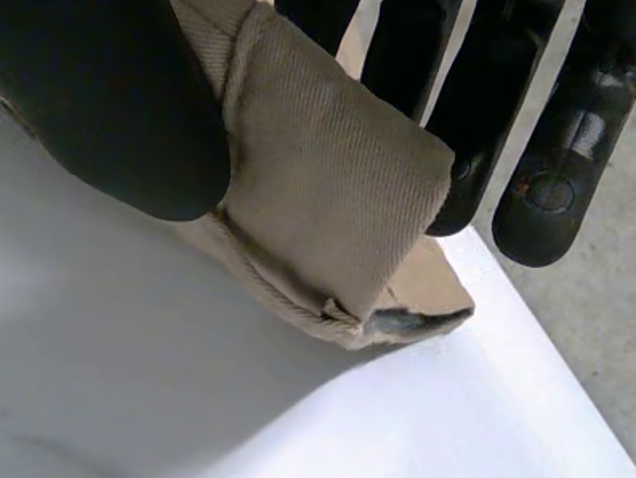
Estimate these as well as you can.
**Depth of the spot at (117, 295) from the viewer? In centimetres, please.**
Roughly 24.4 centimetres

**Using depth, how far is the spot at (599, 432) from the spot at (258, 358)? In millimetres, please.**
Roughly 428 millimetres

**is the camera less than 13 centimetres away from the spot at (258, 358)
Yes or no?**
No

